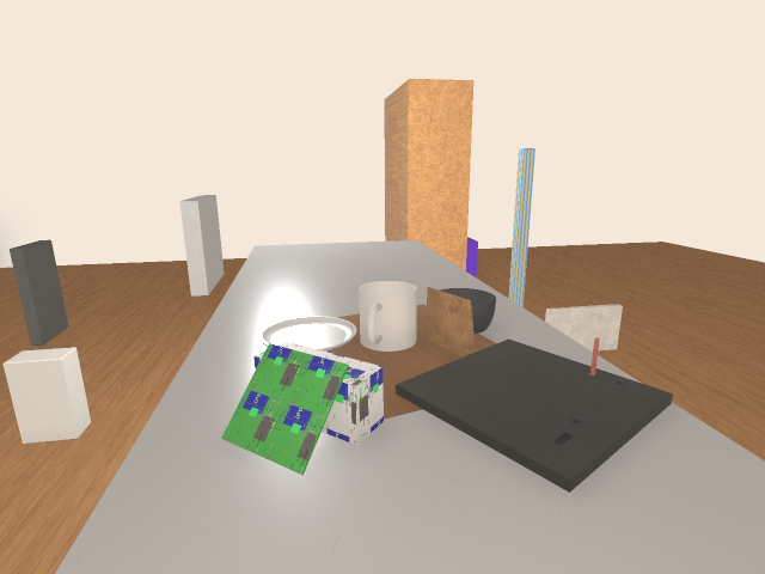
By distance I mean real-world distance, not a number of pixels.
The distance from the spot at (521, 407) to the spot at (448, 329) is 188 mm.
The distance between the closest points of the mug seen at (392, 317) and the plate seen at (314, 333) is 7 mm.
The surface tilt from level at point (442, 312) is 90 deg.
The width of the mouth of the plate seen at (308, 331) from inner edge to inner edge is 139 mm.
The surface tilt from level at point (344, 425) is 90 deg.
